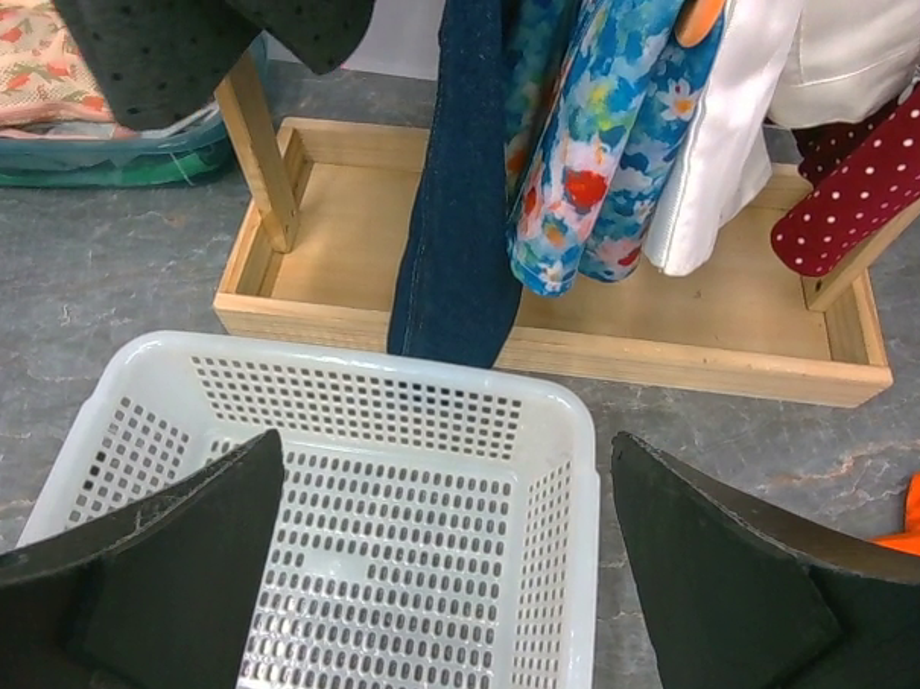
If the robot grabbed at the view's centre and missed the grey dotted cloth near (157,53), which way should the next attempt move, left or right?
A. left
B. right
A. left
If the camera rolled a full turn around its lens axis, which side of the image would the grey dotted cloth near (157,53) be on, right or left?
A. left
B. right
A. left
